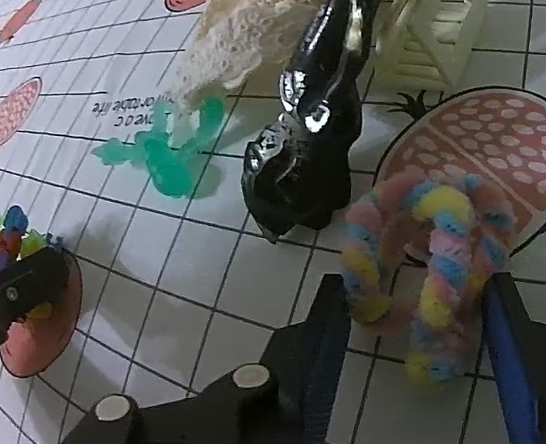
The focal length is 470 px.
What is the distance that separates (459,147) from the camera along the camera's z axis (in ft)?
0.480

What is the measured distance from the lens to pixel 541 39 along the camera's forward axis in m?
0.149

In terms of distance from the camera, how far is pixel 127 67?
261mm

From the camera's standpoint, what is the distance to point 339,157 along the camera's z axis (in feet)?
0.454

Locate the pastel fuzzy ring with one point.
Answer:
[425, 253]

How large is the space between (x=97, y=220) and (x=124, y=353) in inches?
2.63

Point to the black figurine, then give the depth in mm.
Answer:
(319, 99), 123 mm

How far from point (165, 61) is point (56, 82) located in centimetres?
11.0

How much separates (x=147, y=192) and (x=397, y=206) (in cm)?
12.3

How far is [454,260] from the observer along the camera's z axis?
0.341 feet

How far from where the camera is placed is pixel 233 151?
191 millimetres

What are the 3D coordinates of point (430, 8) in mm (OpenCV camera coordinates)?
(48, -69, 134)

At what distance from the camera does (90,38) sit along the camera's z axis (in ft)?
1.004

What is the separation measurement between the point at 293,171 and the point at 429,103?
61 millimetres

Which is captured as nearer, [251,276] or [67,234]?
[251,276]

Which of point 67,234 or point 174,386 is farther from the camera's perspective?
point 67,234

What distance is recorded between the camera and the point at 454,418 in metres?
0.114

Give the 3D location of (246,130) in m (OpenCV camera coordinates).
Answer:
(-0.012, -0.037, 0.193)
